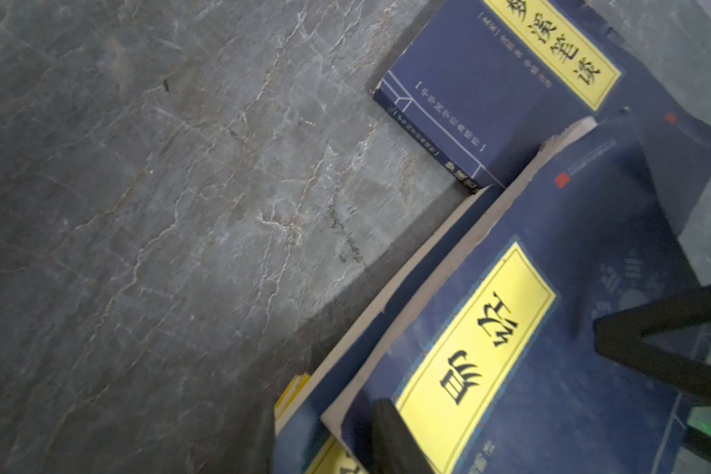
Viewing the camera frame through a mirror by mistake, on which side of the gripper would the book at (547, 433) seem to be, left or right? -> Left
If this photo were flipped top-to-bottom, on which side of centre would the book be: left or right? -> Right
